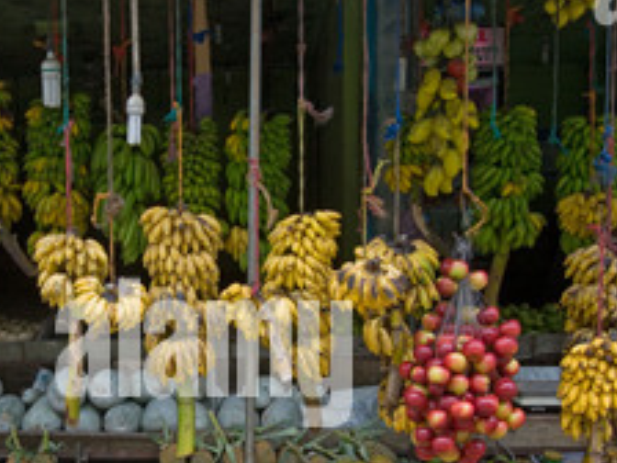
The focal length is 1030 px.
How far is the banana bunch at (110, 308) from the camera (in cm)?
326.0
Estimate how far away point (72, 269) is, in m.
3.443
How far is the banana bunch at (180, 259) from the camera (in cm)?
348.0
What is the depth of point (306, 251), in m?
3.520
